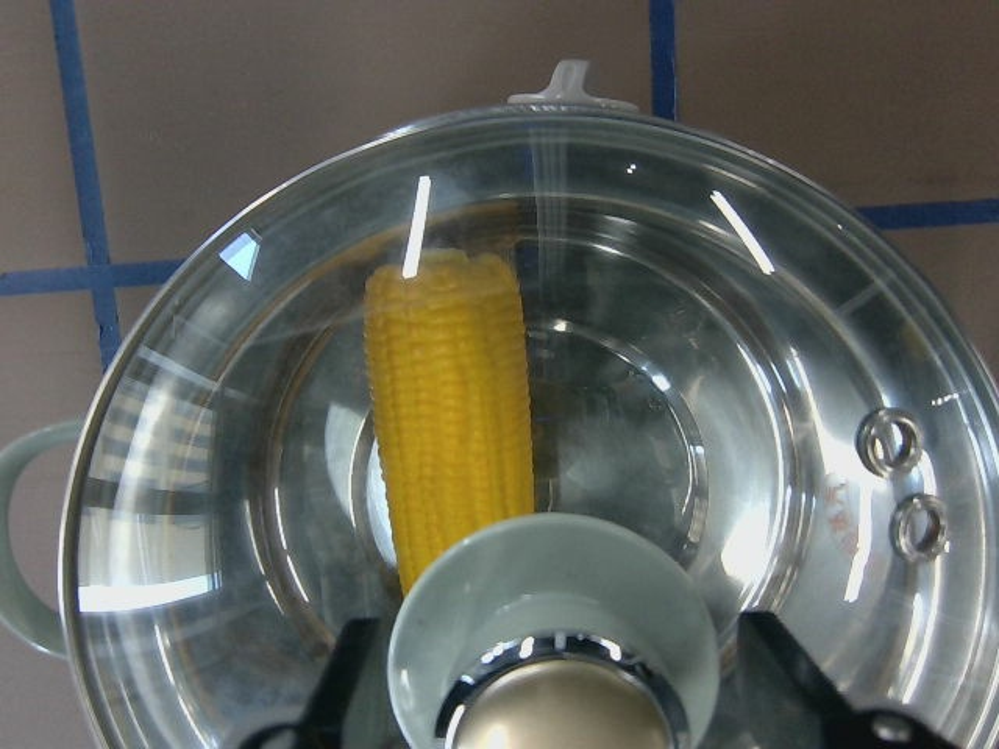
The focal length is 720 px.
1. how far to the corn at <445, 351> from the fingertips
Approximately 0.089 m.
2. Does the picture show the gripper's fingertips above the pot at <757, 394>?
No.
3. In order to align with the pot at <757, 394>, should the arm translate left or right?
Right.
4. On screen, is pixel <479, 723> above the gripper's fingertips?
No.
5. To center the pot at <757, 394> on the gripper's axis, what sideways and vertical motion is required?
Right: 0.073 m, up: 0.044 m.
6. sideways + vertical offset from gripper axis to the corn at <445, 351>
Left: 0.029 m, up: 0.060 m.
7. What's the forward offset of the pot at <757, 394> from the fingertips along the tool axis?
Approximately 0.085 m.
